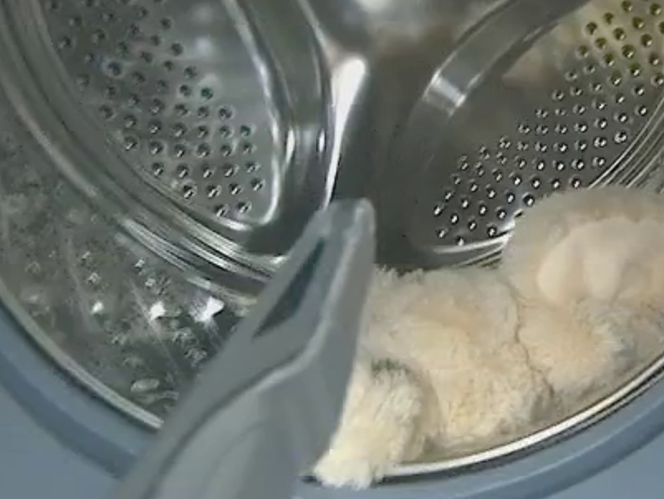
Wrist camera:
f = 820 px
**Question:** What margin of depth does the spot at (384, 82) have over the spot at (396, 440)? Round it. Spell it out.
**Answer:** Eight inches.

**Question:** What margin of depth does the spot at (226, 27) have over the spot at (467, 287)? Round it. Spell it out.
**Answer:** Five inches.

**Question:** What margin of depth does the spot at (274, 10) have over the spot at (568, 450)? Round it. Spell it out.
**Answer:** Nine inches.

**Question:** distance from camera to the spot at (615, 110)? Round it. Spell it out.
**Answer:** Twenty-four inches.

